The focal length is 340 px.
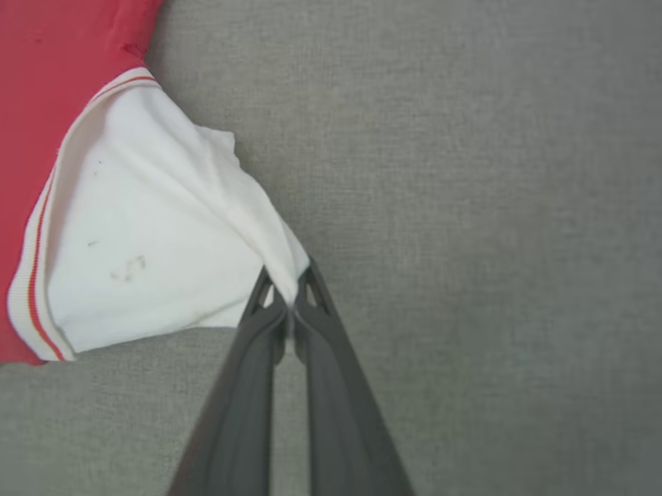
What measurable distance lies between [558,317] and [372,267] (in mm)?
83

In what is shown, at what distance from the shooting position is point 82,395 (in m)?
0.156

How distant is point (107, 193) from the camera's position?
147mm

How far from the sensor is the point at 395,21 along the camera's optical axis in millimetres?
195

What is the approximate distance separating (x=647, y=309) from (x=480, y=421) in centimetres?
8.9

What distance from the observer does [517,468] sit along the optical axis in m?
0.151

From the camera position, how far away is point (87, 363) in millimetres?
158

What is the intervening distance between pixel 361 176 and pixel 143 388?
5.97 inches

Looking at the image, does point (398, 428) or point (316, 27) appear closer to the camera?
point (398, 428)

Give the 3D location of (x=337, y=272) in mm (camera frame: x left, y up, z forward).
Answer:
(-3, -12, 163)

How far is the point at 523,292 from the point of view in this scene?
0.162 meters

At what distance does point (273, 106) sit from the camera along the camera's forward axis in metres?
0.182

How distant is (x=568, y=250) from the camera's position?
0.166 meters

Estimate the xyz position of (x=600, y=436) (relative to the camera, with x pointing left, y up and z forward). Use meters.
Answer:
(-0.113, -0.080, 0.152)

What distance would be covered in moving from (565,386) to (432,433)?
60mm

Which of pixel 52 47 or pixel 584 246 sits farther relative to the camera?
pixel 52 47

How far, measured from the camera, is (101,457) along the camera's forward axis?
153 millimetres

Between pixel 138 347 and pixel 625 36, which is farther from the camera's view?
pixel 625 36

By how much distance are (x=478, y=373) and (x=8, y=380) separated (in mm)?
239

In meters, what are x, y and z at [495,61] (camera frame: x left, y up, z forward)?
(-0.087, 0.099, 0.188)

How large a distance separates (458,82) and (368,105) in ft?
0.158
